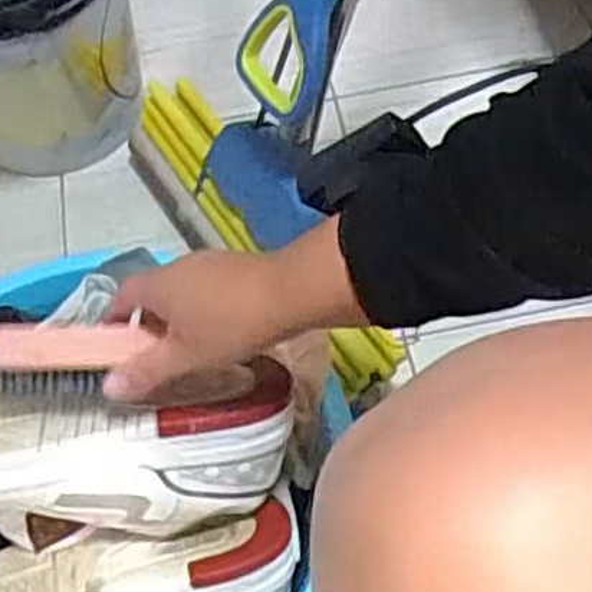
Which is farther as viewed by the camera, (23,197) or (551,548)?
(23,197)

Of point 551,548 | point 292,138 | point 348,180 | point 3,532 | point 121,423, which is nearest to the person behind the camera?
point 551,548

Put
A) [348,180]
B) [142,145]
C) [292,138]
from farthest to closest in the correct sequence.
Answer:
[142,145]
[292,138]
[348,180]

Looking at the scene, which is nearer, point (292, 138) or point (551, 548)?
point (551, 548)

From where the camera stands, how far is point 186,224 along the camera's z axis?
87.8cm

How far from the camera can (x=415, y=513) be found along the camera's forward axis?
27.4 cm

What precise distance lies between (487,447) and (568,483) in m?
0.024

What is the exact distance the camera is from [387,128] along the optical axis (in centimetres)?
48.0

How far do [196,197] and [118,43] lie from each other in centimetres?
16.8

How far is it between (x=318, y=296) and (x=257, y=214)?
31.6 centimetres

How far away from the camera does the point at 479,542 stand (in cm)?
26.7

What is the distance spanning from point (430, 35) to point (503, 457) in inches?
31.29

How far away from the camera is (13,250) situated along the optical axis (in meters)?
0.916

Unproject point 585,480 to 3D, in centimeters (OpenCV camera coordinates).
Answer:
(8.1, 5.1, 26.5)

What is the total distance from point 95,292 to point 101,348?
5.03 inches

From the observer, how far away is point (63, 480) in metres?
0.564

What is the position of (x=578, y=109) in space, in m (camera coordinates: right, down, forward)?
(0.128, -0.085, 0.417)

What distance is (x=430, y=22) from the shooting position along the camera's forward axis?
3.266ft

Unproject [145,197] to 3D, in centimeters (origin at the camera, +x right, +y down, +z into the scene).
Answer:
(-15.0, -9.9, 92.1)

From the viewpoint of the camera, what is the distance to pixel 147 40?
40.59 inches

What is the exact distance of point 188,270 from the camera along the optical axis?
1.768ft

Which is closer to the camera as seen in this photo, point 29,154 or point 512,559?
point 512,559

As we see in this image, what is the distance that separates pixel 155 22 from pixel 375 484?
886 millimetres
